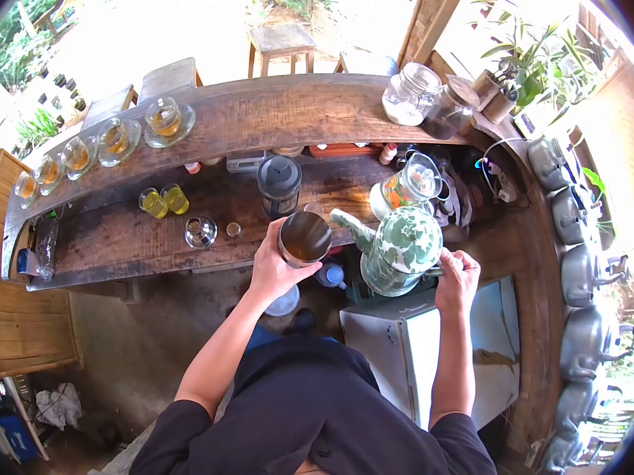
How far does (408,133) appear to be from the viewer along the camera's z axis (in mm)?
567

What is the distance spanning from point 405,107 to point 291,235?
18.09 inches

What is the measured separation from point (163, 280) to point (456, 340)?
1586 mm

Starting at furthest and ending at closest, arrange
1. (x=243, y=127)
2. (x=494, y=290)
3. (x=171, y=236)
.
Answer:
(x=494, y=290), (x=171, y=236), (x=243, y=127)

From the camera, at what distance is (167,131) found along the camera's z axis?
17.30 inches

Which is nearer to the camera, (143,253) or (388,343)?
(143,253)

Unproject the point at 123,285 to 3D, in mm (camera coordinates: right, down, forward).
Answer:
(-1271, 321, 1219)

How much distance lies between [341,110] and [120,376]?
215.2 cm

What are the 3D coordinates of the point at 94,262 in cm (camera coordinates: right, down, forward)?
(-67.3, 7.9, 51.0)

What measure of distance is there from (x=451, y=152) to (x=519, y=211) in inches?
14.40

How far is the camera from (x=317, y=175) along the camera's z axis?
672 mm

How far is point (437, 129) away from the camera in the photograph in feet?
1.877

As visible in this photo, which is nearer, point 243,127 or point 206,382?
point 206,382

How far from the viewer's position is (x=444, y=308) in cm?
35.0

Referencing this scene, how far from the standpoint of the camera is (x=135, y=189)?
594mm

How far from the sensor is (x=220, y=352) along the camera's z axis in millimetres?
351

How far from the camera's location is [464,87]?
441mm

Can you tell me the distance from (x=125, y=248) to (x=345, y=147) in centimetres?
70.8

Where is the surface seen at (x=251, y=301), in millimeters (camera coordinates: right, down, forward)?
(-108, 106, 385)

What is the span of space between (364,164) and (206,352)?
0.626 meters

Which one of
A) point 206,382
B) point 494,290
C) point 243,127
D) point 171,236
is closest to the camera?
point 206,382

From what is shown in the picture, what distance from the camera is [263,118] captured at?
0.514 m

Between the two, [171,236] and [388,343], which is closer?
[171,236]
